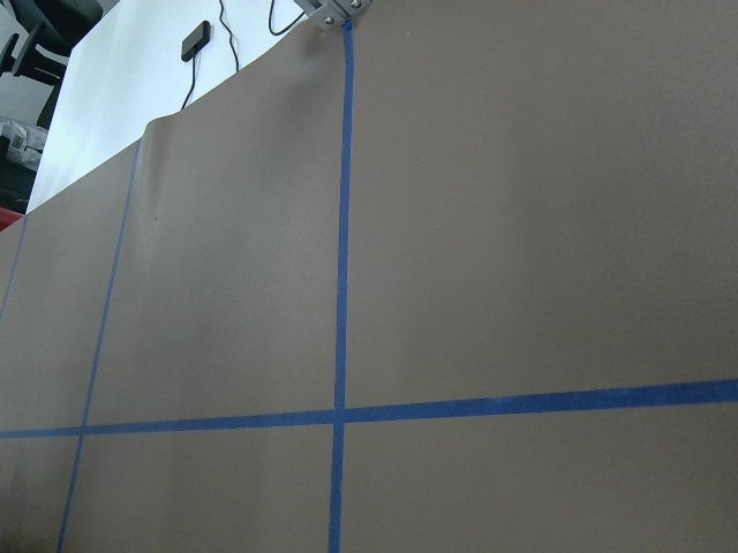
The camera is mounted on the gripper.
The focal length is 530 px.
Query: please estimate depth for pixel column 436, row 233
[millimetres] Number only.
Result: 375
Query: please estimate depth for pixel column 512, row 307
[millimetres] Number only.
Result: 323
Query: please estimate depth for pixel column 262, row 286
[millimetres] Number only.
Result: 483
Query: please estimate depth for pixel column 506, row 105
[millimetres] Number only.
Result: 368
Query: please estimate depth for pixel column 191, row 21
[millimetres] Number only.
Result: 1024
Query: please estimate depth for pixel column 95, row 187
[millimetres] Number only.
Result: 810
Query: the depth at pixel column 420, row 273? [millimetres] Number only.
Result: 374
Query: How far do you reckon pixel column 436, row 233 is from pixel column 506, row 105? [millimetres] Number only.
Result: 101
